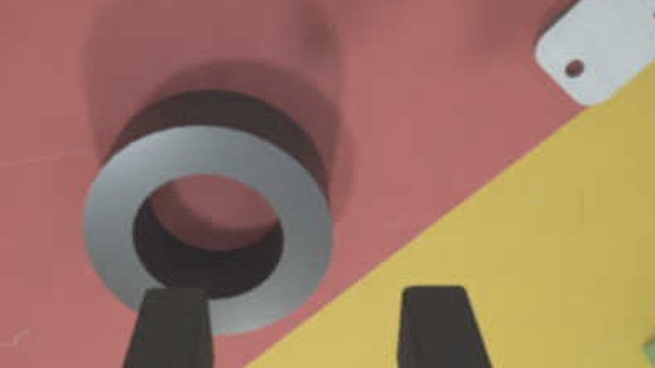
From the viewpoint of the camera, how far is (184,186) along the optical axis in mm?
154

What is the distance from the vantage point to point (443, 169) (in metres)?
0.156

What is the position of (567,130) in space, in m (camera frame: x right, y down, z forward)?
(0.053, -0.012, 0.153)

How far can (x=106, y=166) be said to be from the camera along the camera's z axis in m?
0.129

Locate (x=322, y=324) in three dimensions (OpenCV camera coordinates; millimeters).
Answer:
(-1, 37, 177)

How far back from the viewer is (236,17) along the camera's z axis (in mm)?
135

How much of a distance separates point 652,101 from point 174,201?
108 millimetres

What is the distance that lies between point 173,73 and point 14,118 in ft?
0.123

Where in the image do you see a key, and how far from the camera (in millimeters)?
[624, 15], 137 millimeters

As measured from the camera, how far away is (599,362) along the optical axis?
18.8 cm

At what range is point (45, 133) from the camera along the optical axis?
0.146 meters

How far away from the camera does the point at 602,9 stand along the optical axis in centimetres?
13.6

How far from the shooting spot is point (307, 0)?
135 millimetres
